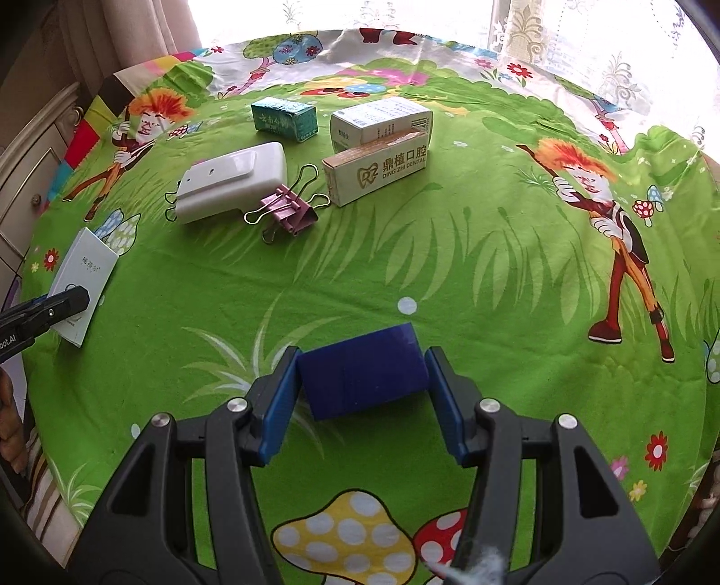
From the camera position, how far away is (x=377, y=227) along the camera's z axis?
169 mm

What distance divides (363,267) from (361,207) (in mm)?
47

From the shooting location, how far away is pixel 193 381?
121 millimetres

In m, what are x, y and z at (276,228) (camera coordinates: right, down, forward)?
(-0.057, -0.033, 0.172)

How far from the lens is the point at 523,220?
0.562 ft

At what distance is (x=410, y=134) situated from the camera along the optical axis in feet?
0.568

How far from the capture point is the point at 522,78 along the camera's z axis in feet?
0.981

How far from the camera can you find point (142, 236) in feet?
0.582

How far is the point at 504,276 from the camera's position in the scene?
148mm

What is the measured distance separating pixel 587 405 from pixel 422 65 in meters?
0.461

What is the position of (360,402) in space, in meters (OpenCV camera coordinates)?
(-0.002, 0.045, 0.094)

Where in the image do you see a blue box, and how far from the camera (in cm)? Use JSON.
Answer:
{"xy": [363, 371], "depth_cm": 9.8}

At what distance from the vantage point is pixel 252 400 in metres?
0.076

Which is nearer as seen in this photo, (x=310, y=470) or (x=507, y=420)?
(x=507, y=420)

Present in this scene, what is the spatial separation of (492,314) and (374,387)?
0.079m

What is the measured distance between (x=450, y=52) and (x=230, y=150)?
1.245 ft

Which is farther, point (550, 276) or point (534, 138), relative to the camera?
point (534, 138)

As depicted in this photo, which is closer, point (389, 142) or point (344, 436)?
point (344, 436)
